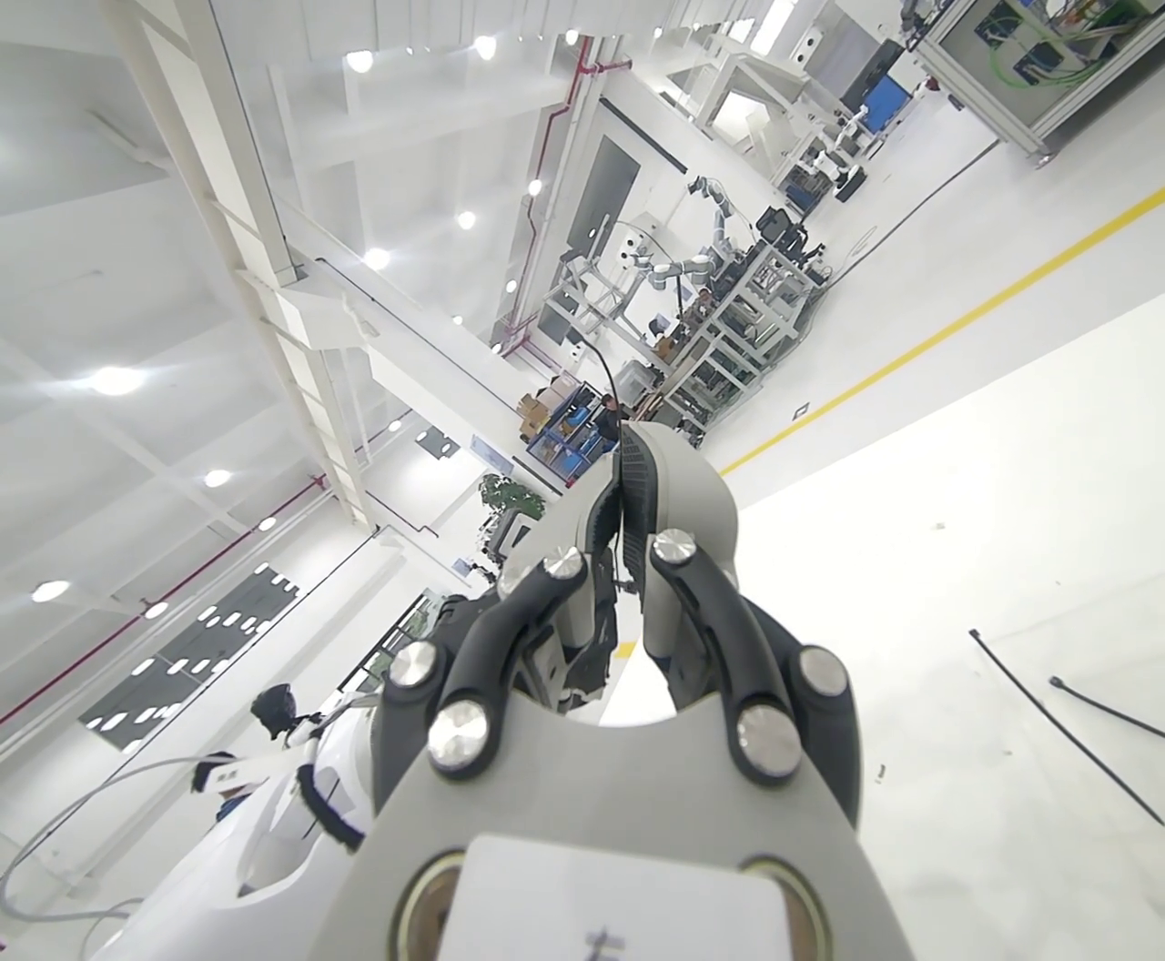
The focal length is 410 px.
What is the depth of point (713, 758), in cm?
6.3
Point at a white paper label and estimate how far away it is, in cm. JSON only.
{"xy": [528, 899], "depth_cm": 4.9}
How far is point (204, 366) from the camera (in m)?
4.253
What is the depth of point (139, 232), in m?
3.237
